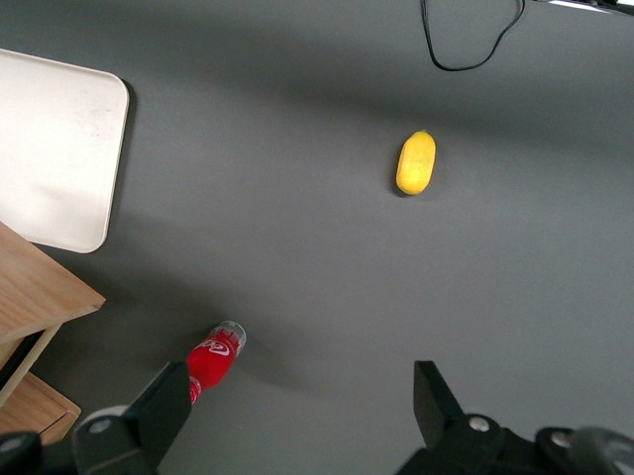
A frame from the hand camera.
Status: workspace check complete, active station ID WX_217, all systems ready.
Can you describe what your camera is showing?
I see a grey surface with a yellow oblong object, a red bottle, a pale tray and part of a wooden item, with black gripper parts at the bottom edge and a dark cable at the top.
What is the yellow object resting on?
The yellow object is on the grey surface.
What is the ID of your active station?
WX_217
Distance, the spot at (330, 272) to the point at (40, 404), in meters?
0.476
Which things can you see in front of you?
Yellow oblong object, red bottle, pale tray, wooden item, dark cable
